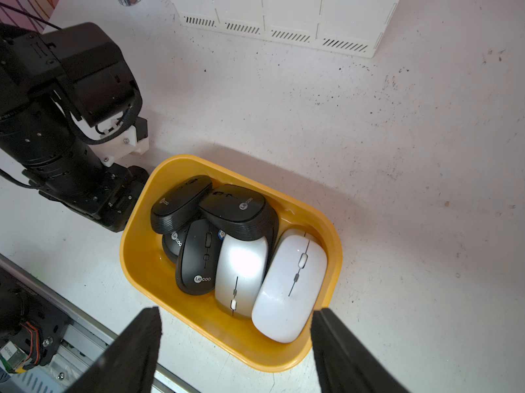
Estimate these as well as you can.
The separation between the fingertips and the box at (x=148, y=204) measures 241 millimetres.
